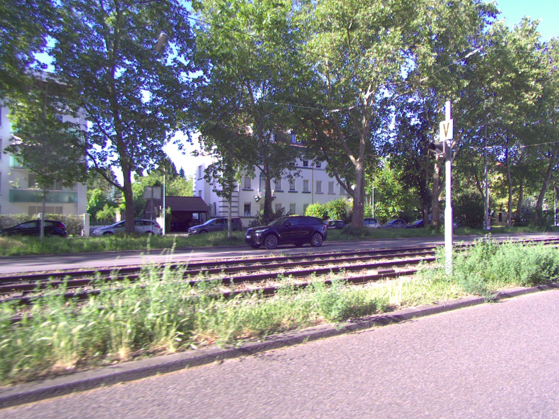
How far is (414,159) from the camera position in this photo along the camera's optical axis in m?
40.1

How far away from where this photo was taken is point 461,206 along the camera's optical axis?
39085 millimetres

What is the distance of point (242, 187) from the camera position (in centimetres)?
4390

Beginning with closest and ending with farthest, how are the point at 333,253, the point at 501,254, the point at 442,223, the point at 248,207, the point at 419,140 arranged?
the point at 501,254, the point at 333,253, the point at 442,223, the point at 419,140, the point at 248,207

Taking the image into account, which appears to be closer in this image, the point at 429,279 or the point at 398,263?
the point at 429,279

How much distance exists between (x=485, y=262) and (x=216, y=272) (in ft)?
21.5

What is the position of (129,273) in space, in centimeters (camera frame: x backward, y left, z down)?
(-849, 363, 150)

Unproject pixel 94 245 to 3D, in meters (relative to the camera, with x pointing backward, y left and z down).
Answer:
(-16.79, 8.84, 1.66)

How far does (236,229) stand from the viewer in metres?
23.8

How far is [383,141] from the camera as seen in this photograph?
3876 centimetres

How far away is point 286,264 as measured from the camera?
427 inches

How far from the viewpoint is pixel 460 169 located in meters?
44.4

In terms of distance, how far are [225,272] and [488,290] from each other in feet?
19.9

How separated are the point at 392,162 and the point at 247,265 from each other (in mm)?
37834

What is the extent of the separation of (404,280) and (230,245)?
44.9 ft

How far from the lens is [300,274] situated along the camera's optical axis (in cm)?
913

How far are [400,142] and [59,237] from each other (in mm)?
34552

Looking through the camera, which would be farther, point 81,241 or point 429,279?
point 81,241

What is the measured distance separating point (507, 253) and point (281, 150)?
18.6 meters

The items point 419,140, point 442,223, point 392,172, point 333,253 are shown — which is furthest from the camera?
point 392,172

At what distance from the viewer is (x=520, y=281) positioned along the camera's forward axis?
22.5 ft

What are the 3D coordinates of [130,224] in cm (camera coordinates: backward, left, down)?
(-2258, 960, 94)

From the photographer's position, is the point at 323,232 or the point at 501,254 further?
the point at 323,232
